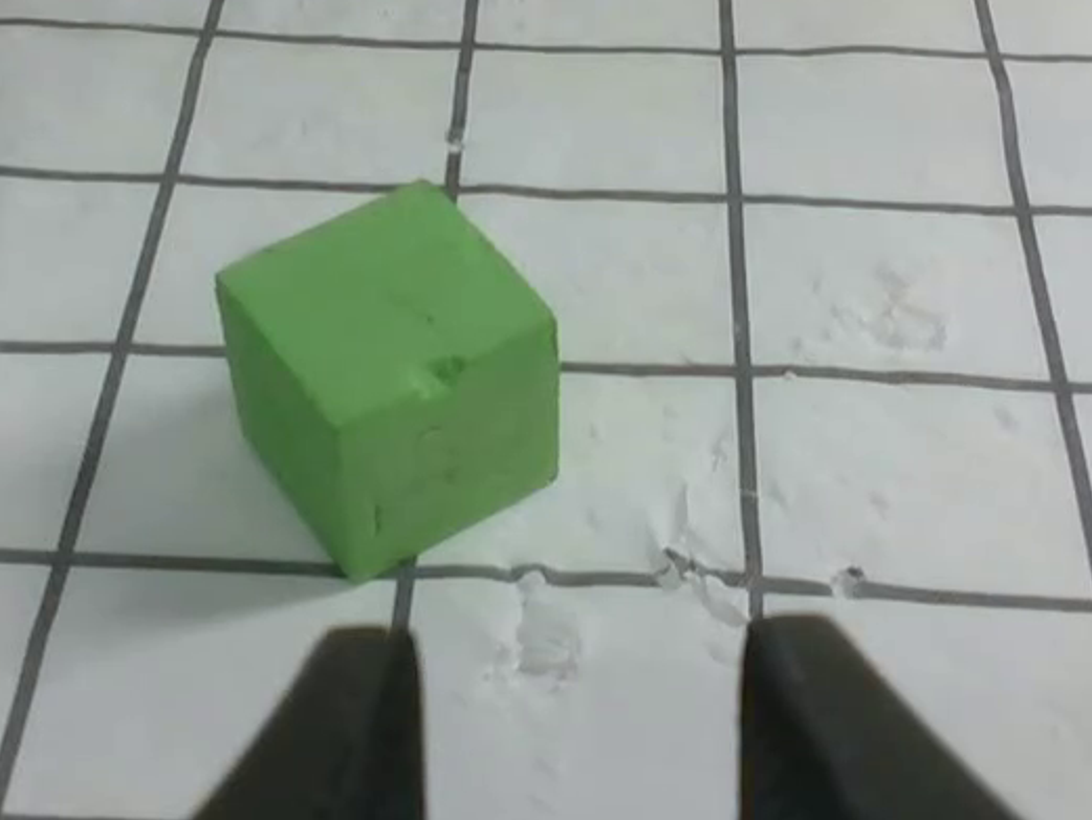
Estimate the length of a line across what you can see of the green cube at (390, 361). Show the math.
Actual span: about 4.7 cm
Edges: (314, 225), (480, 521)
Apparent span = sqrt((480 - 314)^2 + (521 - 225)^2) = 339 px
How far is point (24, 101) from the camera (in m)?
0.335
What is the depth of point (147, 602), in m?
0.257
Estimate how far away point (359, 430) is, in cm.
23.7
